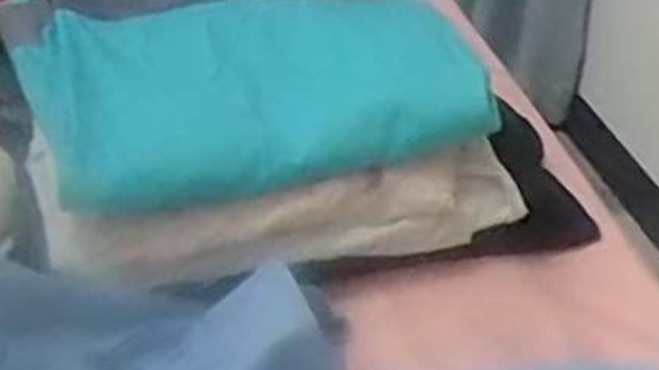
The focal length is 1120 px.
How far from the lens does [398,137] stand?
0.670 meters

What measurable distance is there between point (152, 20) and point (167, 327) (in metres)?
0.206

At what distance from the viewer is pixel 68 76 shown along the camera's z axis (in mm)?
634

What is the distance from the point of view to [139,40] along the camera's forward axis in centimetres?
69.8

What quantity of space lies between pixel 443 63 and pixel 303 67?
88mm

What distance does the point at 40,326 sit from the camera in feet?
1.974

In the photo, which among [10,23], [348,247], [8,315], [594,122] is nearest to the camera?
[8,315]

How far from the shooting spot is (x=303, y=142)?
65.9 cm

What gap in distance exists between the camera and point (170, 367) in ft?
2.050

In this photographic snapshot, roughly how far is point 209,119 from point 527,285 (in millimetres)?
232

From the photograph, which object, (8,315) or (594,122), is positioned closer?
(8,315)

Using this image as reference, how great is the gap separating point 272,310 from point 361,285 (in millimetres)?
65

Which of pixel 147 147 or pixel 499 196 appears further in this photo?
pixel 499 196

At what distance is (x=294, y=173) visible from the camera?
0.650 metres

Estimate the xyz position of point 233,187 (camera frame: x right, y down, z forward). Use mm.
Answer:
(-55, 1, 645)

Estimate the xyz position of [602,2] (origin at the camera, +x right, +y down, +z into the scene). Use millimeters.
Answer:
(414, -277, 1691)

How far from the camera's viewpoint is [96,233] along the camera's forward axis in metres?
0.626

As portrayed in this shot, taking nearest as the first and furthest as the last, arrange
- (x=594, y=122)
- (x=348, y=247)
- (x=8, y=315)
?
1. (x=8, y=315)
2. (x=348, y=247)
3. (x=594, y=122)

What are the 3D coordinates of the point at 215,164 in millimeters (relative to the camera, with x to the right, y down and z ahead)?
(-66, -12, 643)

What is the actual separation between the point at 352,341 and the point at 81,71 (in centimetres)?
22.2

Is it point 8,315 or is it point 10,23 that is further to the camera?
point 10,23

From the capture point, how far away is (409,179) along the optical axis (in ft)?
2.228

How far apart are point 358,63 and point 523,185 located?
134 millimetres
